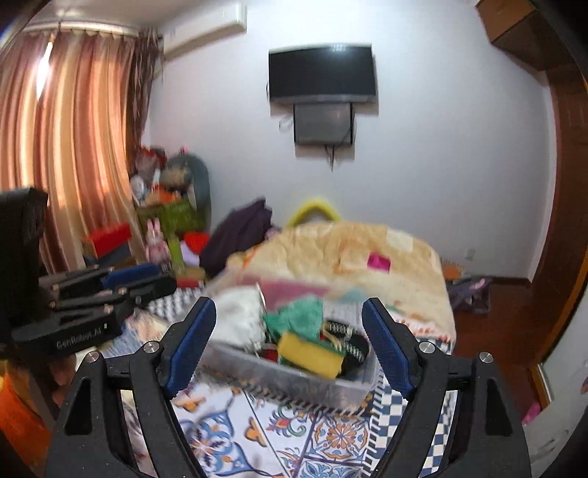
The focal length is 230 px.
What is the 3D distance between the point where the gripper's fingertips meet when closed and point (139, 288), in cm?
11.3

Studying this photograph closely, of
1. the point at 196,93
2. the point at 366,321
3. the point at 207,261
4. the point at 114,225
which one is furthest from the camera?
the point at 196,93

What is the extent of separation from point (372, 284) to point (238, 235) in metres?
0.591

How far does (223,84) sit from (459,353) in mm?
2441

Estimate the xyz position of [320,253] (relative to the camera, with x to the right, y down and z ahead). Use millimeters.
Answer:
(120, 35, 825)

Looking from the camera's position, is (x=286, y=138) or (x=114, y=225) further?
(x=286, y=138)

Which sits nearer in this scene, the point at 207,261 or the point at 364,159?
the point at 207,261

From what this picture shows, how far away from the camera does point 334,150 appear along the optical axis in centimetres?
143.7

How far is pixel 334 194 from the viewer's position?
1555mm

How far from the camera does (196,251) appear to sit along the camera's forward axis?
116.5 centimetres

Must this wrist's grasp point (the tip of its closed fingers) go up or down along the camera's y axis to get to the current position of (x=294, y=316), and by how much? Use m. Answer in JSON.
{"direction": "down", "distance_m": 0.055}

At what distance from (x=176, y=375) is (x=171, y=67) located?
2478 millimetres

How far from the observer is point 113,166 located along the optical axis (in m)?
1.368

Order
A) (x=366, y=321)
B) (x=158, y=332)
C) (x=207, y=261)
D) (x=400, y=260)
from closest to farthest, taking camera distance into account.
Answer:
(x=366, y=321) < (x=158, y=332) < (x=400, y=260) < (x=207, y=261)

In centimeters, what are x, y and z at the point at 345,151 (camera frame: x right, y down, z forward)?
(39.0, -62.8, 141.6)

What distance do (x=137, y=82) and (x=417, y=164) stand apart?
2.471 metres

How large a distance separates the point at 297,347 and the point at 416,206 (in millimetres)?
1538

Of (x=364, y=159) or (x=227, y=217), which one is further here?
(x=364, y=159)

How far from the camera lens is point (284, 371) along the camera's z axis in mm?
199

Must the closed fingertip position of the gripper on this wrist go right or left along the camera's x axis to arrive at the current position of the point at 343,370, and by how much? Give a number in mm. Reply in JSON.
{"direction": "right", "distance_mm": 63}

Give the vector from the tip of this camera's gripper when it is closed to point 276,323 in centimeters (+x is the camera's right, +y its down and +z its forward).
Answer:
(-1.4, 6.1, 14.2)

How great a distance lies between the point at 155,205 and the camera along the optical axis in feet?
4.816

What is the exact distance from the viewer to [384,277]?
2.143ft

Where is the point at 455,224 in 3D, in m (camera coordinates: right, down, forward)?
(1.234, -0.148, 1.339)

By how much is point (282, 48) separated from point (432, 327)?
1.767 metres

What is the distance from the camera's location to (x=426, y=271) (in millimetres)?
689

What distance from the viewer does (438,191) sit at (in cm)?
130.2
